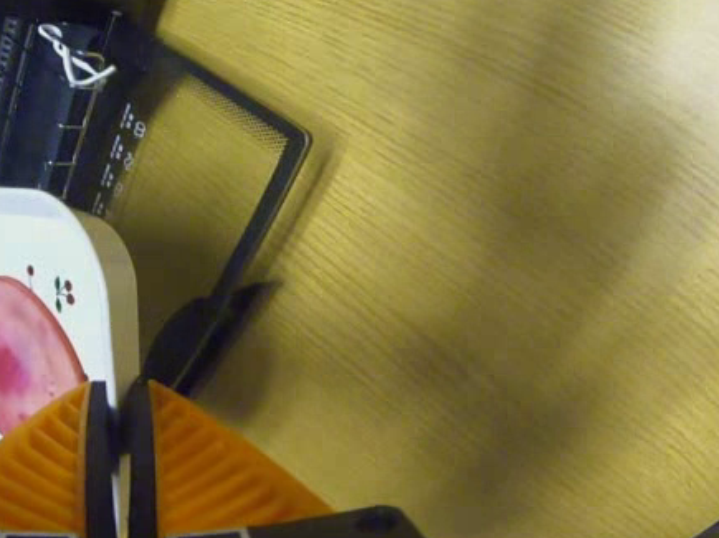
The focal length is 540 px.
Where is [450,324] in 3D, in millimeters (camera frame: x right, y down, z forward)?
(42, 29, 242)

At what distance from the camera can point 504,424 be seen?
241 mm

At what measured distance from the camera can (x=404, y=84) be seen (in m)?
0.220

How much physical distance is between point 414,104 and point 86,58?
15.6 cm

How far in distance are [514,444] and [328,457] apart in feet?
0.339

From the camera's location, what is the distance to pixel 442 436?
0.841ft

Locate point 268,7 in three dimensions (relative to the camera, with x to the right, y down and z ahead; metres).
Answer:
(-0.035, -0.143, 0.232)

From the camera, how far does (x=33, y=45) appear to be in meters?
0.272

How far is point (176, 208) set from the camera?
0.940 feet

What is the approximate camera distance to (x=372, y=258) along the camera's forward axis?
248mm

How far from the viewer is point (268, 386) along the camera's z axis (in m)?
0.291

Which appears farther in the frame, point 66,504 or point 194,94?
point 194,94

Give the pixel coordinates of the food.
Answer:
[17, 357]

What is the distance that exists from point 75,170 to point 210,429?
21.0 centimetres

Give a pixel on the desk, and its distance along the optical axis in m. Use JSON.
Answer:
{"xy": [542, 51], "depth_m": 0.193}

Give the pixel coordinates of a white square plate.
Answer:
(0,248)

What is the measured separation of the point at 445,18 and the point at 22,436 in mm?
223

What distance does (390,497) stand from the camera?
0.907 ft

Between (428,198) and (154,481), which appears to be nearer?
(154,481)

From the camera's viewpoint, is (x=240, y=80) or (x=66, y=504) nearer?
(x=66, y=504)
